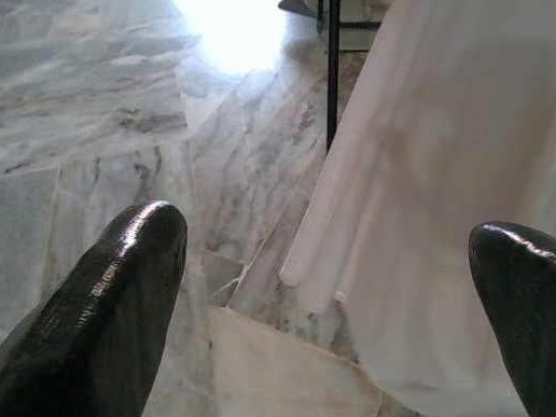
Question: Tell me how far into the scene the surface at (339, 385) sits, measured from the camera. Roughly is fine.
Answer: 699 millimeters.

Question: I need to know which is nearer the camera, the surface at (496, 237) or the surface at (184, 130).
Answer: The surface at (496, 237).

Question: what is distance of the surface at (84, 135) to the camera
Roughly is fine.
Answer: 1091 millimeters.

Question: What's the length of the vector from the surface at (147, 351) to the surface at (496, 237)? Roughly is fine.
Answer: 73 millimeters.

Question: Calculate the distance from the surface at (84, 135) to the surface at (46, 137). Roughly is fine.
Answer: 93 millimeters.

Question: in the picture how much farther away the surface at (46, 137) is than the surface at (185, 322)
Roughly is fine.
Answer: 312 millimeters.

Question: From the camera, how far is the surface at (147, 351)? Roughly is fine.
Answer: 79 millimeters.

